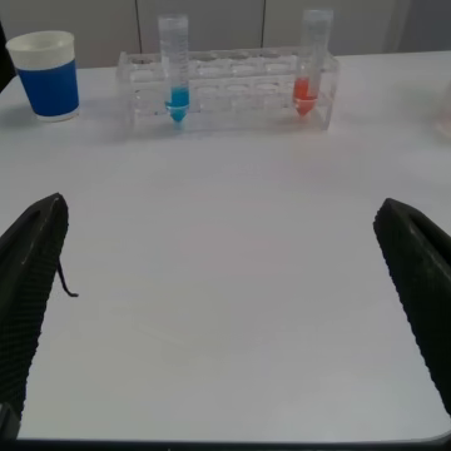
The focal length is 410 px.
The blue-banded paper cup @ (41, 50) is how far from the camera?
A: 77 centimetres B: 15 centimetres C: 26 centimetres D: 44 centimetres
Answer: D: 44 centimetres
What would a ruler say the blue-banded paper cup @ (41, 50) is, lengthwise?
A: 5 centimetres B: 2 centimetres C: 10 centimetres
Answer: C: 10 centimetres
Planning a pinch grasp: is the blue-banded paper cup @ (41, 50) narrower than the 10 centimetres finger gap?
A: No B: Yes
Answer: B: Yes
